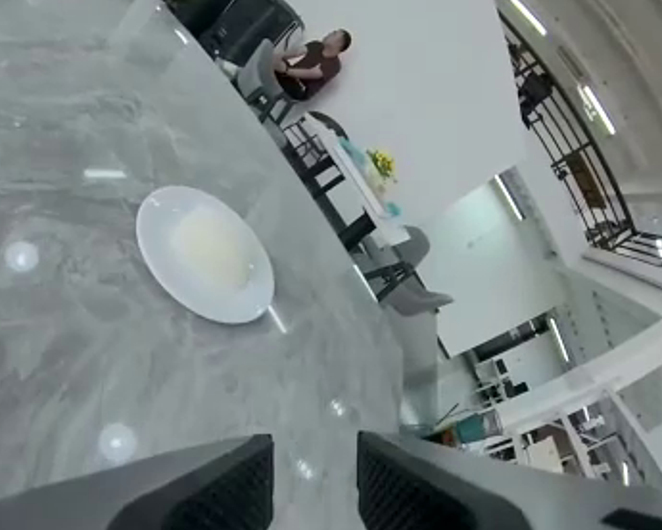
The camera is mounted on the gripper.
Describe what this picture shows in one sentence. A tilted view from above a black gripper shows a white plate on a shiny grey marbled surface, with a seated person, chairs and a table with yellow flowers in a large white room behind.
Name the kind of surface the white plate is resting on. A shiny grey marbled surface
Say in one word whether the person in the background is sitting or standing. Sitting
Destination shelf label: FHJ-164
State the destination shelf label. FHJ-164
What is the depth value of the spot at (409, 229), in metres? 2.27
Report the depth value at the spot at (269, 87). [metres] 1.67
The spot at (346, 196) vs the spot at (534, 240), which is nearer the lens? spot at (346, 196)
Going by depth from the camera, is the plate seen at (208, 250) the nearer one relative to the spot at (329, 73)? Yep.
